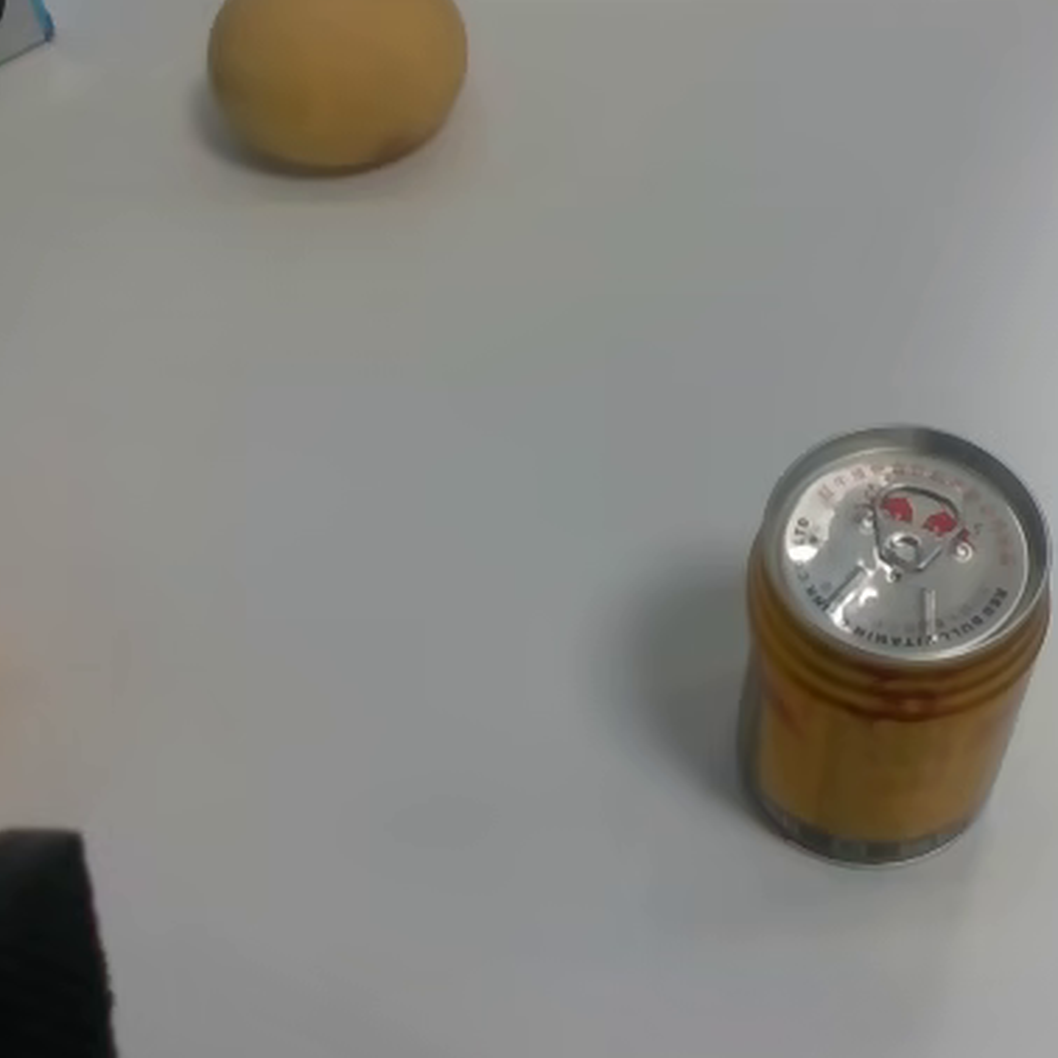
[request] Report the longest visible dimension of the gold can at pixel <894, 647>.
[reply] 10.3 centimetres.
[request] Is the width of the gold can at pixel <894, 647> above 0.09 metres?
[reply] No.
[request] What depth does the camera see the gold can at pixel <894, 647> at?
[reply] 33.5 centimetres.
